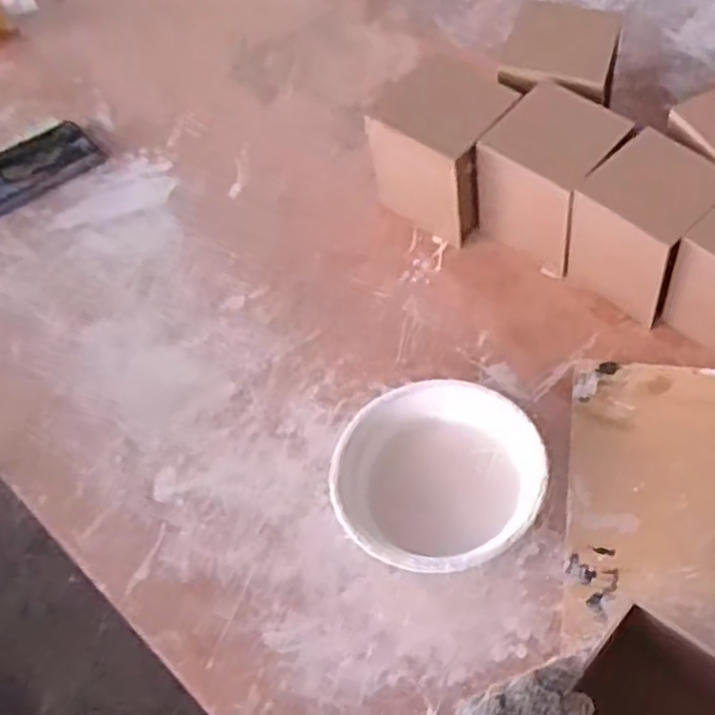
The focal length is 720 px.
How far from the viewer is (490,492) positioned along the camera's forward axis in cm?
59.4

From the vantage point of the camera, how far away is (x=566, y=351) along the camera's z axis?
0.690 metres

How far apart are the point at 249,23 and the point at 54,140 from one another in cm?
28.3

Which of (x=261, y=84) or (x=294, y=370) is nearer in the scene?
(x=294, y=370)

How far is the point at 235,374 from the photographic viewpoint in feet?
2.428

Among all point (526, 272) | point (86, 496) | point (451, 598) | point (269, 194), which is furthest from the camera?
point (269, 194)

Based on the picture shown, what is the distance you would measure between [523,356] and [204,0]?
0.680 meters

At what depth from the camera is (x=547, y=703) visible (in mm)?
356

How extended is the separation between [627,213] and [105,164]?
0.586 meters

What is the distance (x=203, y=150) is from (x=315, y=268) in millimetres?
228

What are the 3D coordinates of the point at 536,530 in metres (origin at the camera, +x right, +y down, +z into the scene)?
(0.152, 0.147, 0.580)

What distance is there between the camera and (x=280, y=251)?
82.5cm

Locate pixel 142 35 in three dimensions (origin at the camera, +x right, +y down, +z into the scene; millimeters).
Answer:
(-236, -370, 1057)

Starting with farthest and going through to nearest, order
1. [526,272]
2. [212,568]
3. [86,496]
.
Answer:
[526,272], [86,496], [212,568]

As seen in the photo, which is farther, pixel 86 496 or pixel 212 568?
pixel 86 496

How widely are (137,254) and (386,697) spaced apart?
1.738 feet

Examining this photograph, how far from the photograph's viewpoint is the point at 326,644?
56.8cm

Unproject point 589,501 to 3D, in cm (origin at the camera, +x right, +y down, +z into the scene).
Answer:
(20.0, 12.3, 58.2)

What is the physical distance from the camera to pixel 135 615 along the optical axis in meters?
0.615

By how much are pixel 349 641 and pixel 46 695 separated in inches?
42.99

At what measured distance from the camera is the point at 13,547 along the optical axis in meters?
1.531

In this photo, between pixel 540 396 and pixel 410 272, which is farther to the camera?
pixel 410 272

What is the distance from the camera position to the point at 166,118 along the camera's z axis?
96.5 centimetres
